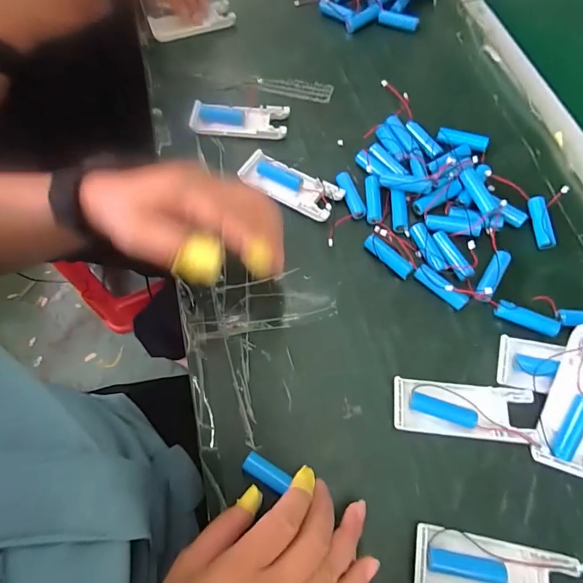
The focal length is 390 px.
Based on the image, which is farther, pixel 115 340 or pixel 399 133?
pixel 115 340

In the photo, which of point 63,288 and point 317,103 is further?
point 63,288

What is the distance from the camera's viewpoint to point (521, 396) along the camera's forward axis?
30.2 centimetres

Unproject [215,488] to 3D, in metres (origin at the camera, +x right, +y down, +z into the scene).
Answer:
(-0.056, 0.145, 0.284)

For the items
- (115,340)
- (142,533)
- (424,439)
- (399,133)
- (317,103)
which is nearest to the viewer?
(142,533)

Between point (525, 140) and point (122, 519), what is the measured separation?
0.49 m

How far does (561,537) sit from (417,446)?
0.357 ft

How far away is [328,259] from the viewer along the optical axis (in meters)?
0.37

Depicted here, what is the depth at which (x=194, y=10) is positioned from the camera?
1.553 ft

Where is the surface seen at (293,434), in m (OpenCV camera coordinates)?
(0.002, 0.112, 0.304)

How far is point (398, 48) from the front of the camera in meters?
0.47

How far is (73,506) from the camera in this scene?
241mm

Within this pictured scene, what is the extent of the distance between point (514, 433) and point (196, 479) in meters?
0.30

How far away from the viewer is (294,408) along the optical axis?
1.033 ft

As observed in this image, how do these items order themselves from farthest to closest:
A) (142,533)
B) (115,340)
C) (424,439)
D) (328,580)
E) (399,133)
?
1. (115,340)
2. (399,133)
3. (424,439)
4. (142,533)
5. (328,580)

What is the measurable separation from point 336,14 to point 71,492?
1.838 ft

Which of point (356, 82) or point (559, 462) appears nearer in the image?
point (559, 462)

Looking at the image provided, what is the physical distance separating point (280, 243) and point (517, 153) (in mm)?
295

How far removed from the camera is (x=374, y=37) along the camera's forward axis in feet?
1.56

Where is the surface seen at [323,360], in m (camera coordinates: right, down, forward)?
(0.028, 0.059, 0.329)

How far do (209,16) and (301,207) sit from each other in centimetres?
30.4

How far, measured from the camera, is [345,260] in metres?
0.36

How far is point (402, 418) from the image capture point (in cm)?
29.9
